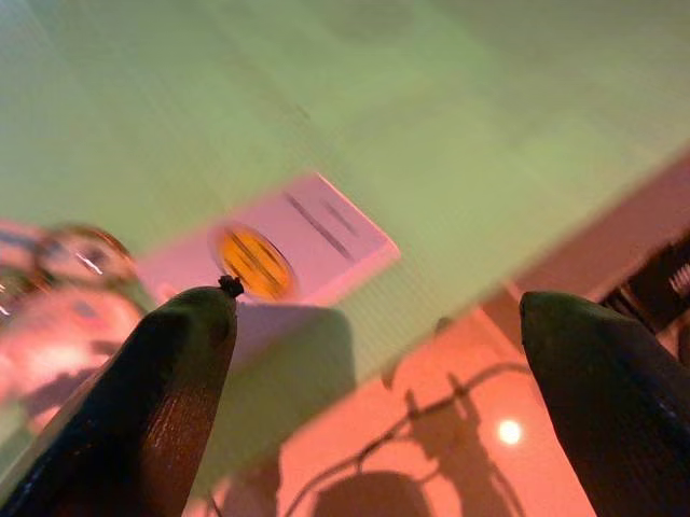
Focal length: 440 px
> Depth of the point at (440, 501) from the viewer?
62.5 cm
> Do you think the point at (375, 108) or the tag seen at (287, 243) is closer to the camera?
the tag seen at (287, 243)
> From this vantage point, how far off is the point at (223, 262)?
15.4 cm
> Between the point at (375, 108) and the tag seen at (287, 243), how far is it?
8.9 cm
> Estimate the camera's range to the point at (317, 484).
62.3 cm
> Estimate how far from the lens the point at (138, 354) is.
6.8 cm
